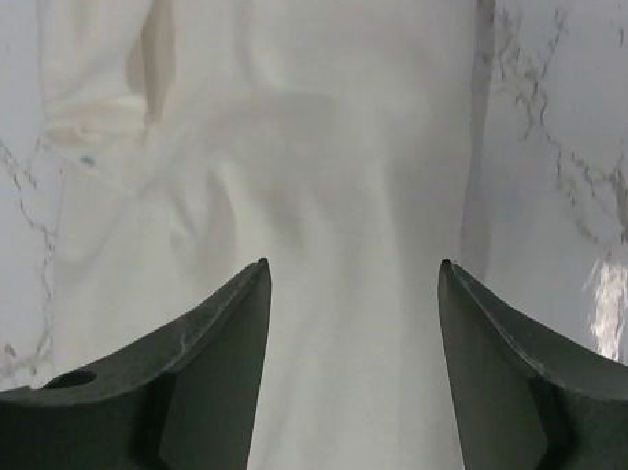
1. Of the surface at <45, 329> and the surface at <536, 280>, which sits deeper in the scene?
the surface at <45, 329>
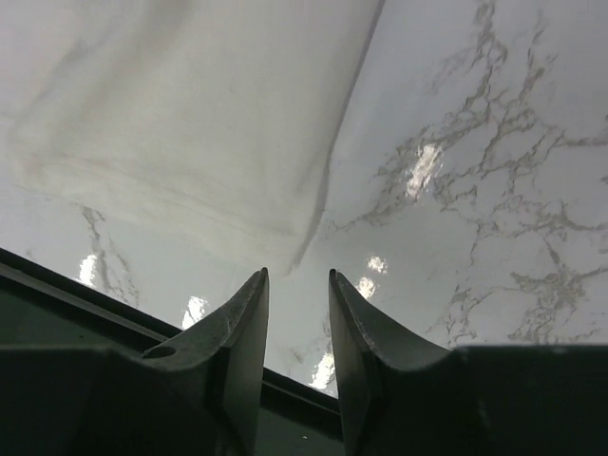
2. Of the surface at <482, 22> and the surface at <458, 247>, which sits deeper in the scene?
the surface at <458, 247>
